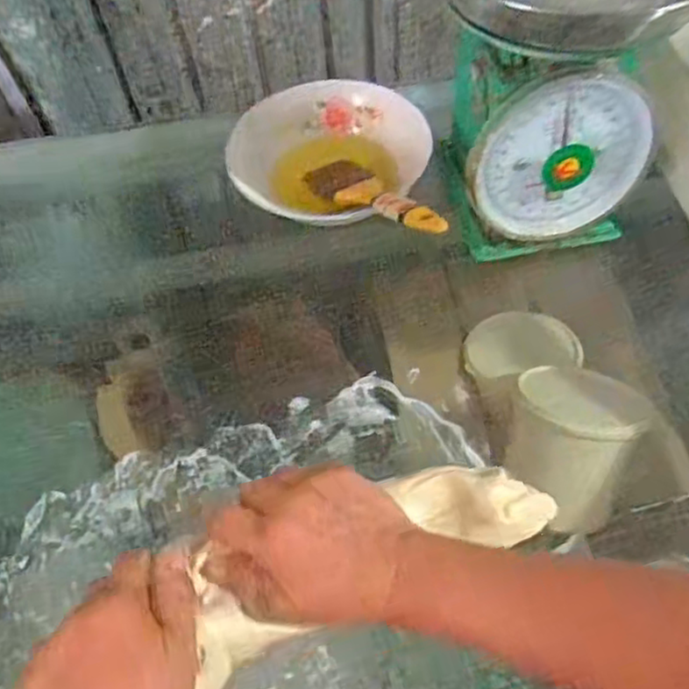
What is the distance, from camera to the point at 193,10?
32.86 inches

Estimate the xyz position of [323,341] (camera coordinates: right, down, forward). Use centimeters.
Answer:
(-3.4, -0.5, 114.1)

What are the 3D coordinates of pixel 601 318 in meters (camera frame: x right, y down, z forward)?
(0.437, -0.044, 1.177)

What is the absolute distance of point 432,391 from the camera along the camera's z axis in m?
1.18

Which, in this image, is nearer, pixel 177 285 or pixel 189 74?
pixel 189 74

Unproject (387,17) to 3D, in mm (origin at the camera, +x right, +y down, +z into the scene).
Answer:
(54, -419, 887)

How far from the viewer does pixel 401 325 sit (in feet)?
3.79

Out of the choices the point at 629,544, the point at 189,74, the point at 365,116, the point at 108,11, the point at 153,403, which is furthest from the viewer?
the point at 153,403

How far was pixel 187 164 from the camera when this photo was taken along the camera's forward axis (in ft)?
3.30

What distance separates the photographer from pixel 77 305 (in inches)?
41.24

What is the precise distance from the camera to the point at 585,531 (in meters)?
0.94

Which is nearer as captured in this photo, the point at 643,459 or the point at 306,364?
the point at 643,459

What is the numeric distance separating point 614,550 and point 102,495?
79.4 cm

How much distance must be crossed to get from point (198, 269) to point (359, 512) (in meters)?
0.77

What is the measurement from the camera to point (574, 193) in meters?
0.55

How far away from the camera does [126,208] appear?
3.338ft

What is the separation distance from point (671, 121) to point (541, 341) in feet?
1.79

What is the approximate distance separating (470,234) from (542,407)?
42.4cm

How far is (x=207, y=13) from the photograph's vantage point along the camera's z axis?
840mm

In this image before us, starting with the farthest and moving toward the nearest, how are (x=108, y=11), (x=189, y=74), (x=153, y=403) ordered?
(x=153, y=403)
(x=189, y=74)
(x=108, y=11)

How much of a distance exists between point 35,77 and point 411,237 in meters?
0.59

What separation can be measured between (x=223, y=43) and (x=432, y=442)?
2.078ft

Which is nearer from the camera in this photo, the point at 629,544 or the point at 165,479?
the point at 165,479
